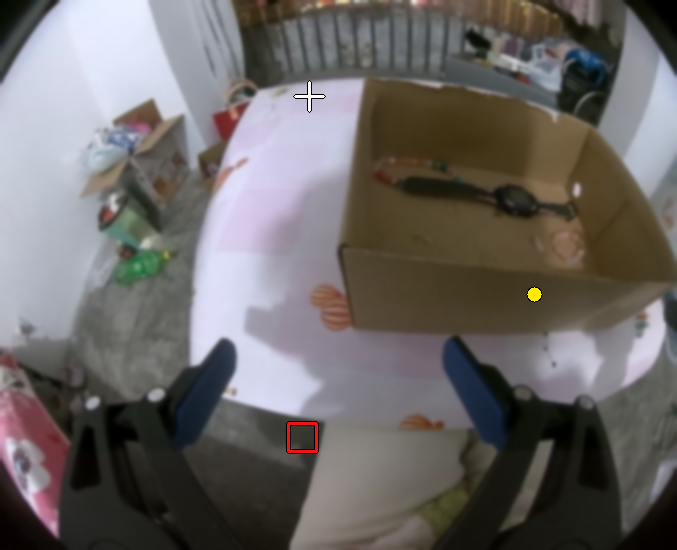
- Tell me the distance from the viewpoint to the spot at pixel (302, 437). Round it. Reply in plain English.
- 56 centimetres from the camera.
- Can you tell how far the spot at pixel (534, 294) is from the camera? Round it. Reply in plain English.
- About 11 centimetres.
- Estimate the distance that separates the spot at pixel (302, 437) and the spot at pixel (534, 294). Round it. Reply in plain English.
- It comes to 65 centimetres.
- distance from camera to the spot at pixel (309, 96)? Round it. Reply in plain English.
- Its depth is about 44 centimetres.
